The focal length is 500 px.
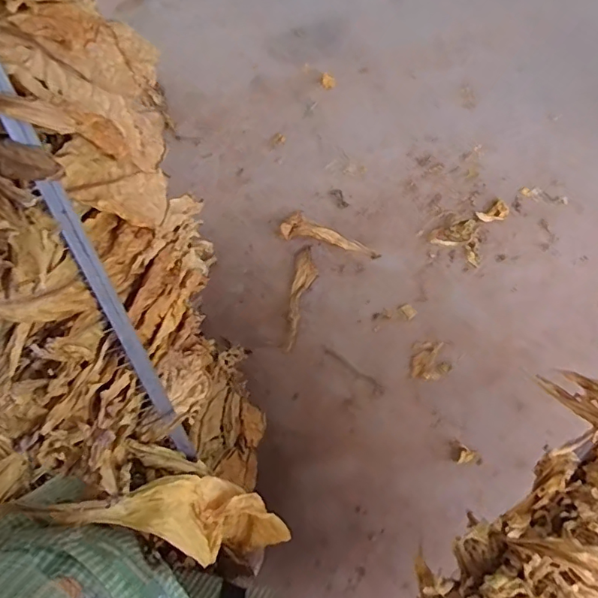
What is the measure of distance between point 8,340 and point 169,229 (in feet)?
1.040

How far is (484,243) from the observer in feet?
4.734

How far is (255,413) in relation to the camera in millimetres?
1042

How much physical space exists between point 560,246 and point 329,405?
2.650 ft

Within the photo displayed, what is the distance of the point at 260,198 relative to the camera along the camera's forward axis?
4.976ft

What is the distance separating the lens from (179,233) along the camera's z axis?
0.686 metres

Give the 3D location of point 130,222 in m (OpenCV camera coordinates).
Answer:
(-0.182, -0.082, 0.536)

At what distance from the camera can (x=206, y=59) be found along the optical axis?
1.666 metres

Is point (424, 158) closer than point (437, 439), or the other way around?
point (437, 439)

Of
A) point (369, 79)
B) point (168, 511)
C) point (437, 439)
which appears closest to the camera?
point (168, 511)

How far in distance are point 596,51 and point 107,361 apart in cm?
196.6

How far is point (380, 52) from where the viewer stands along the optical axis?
1.738m

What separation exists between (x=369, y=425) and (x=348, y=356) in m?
0.188

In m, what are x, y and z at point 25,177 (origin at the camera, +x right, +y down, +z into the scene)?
(-0.207, -0.092, 0.377)

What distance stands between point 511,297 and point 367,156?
60.7cm

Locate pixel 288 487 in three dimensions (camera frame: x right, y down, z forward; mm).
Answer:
(-27, 469, 1239)

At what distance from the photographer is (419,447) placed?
122.9cm

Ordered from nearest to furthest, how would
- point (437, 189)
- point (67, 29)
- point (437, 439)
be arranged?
point (67, 29) < point (437, 439) < point (437, 189)

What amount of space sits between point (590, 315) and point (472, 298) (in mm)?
309

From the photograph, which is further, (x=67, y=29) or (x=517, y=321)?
(x=517, y=321)

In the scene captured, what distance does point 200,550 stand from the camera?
527 millimetres

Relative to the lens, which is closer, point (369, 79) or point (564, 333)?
point (564, 333)

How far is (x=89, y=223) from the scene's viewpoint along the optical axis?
49.0cm
